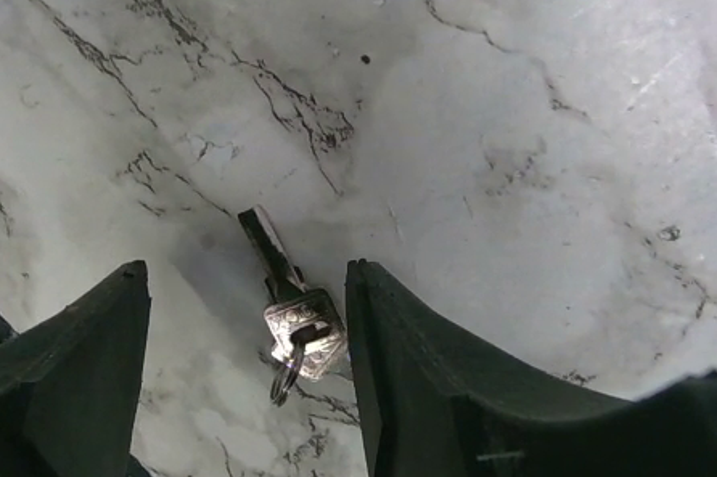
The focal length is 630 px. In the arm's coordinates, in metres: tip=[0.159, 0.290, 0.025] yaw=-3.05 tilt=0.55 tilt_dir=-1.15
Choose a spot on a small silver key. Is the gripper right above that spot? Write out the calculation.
Small silver key: pixel (294, 313)
Spot straight below the gripper: (260, 254)
Offset right in the picture: about 0.010 m
Offset up in the picture: about -0.015 m
Picture right, in the arm's axes = (cos(yaw), sin(yaw)) = (cos(-3.05), sin(-3.05)) = (-0.996, -0.091)
Picture up, in the arm's axes = (-sin(yaw), cos(yaw)) = (0.091, -0.996)
Move = offset right * picture right + offset up * picture up = 0.010 * (-0.996, -0.091) + (-0.015) * (0.091, -0.996) = (-0.011, 0.014) m
Goal = tip + move = (0.159, 0.290) + (-0.011, 0.014) = (0.148, 0.304) m
Length of the move = sqrt((-0.011)^2 + 0.014^2) = 0.018 m
Lined up (within 0.02 m)? 0.018 < 0.02, so yes
